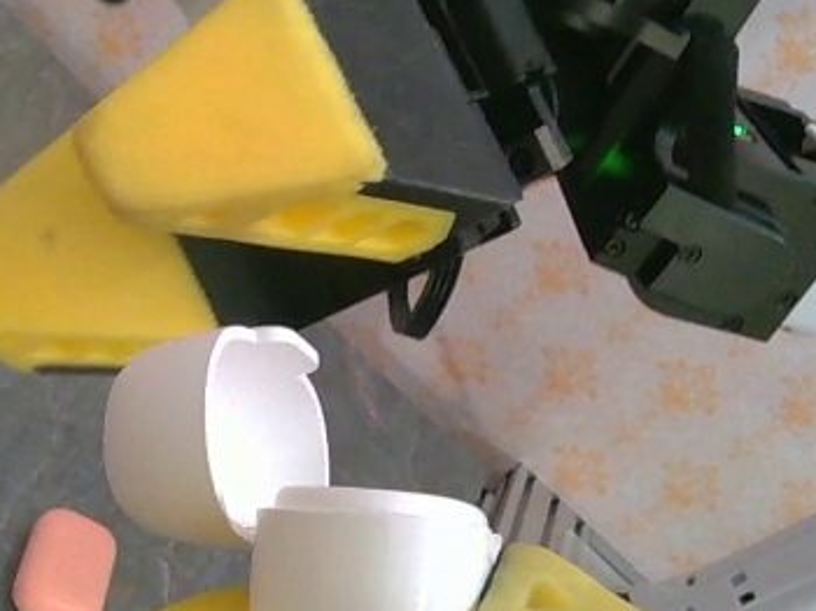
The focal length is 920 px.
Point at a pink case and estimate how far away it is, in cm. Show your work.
Location: (61, 584)
Opposite edges: (25, 556), (109, 584)
Size in the image = √((109 − 25)² + (584 − 556)²) = 89 px
Physical size ≈ 4.3 cm
Distance from the camera = focal length × physical size ÷ size in the image = 920 × 4.3 ÷ 89 = 44.4 cm
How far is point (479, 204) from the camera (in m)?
0.146
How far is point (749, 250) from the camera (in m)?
0.252
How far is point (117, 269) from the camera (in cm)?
17.8
